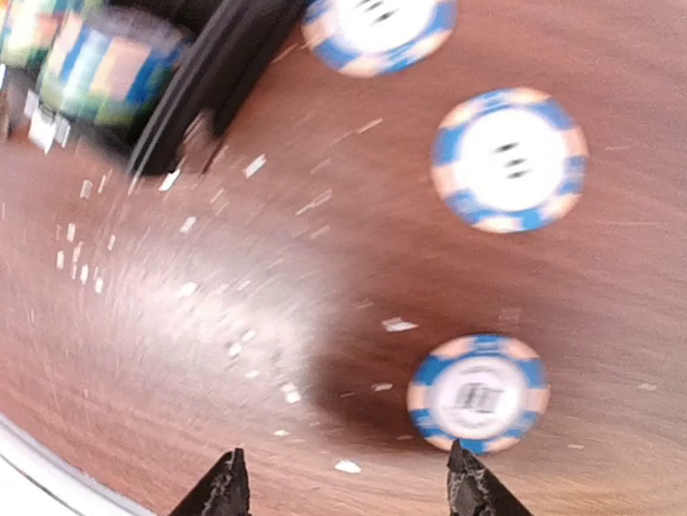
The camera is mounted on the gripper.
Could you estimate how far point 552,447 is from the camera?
~11.4cm

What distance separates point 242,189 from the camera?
~12.0cm

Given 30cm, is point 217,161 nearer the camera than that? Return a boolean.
true

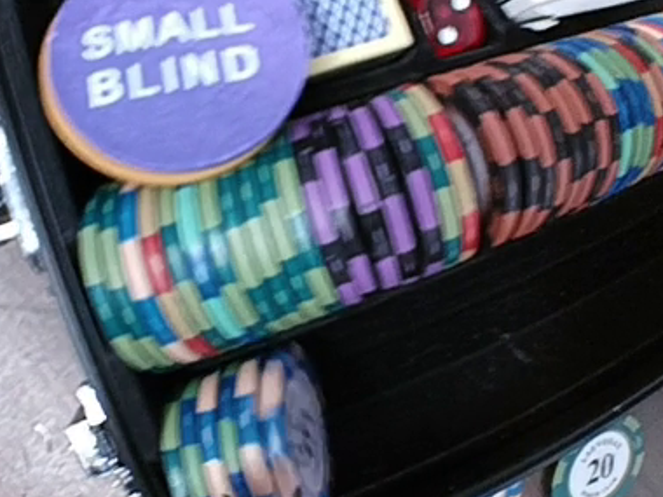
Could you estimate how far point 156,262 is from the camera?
~9.6cm

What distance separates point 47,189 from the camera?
~9.4cm

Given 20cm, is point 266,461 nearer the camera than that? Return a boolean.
true

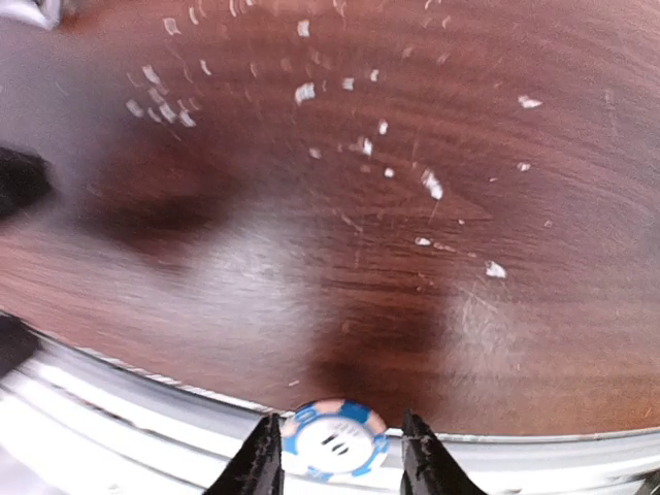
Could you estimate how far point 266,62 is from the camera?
~9.7cm

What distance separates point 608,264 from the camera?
~9.5cm

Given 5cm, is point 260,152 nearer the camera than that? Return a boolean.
false

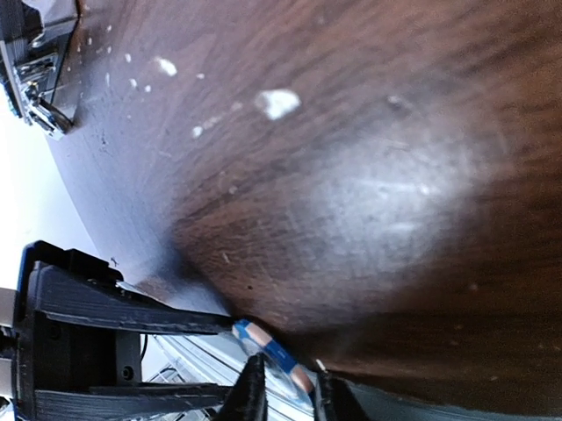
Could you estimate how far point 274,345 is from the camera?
~8.2cm

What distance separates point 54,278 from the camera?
~8.9cm

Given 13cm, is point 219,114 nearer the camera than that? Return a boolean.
true

